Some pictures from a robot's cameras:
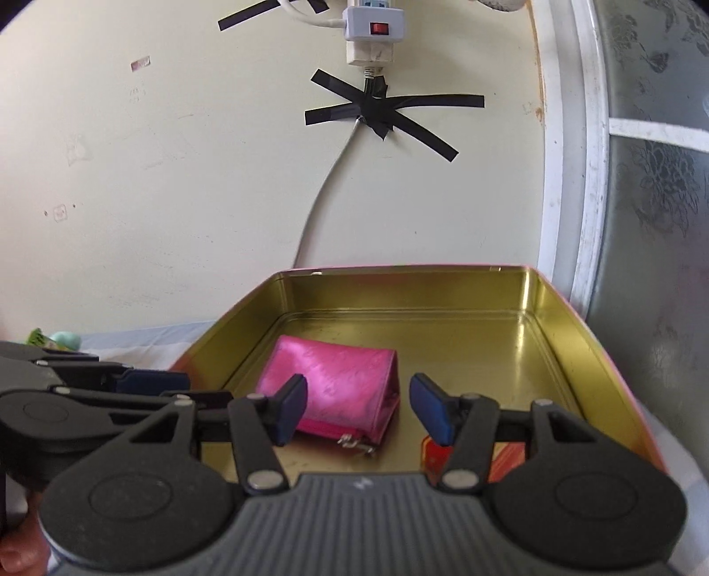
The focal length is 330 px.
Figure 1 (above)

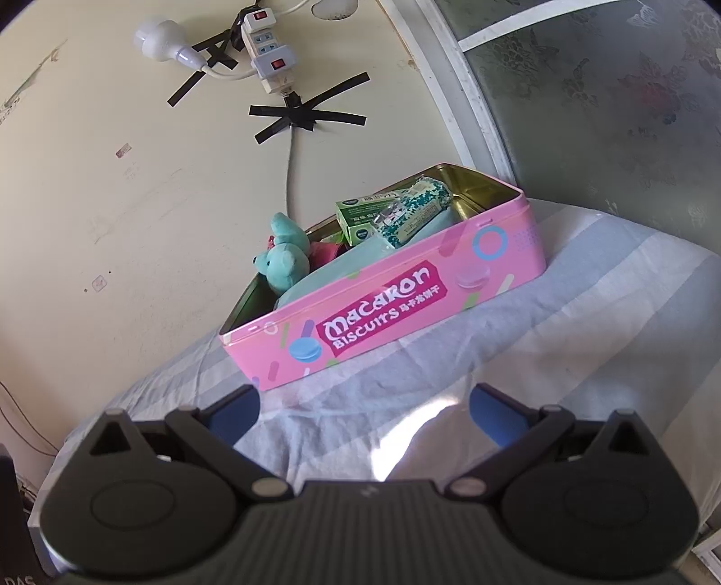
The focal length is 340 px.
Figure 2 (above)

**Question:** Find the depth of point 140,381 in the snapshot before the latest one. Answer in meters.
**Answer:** It's roughly 0.158 metres from the lens.

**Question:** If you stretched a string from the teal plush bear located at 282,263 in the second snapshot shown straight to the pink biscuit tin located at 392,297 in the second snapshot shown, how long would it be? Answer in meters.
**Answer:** 0.185 metres

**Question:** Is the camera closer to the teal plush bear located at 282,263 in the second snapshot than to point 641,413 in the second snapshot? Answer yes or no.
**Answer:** No

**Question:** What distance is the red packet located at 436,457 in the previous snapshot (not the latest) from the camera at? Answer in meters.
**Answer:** It's 0.186 metres away.

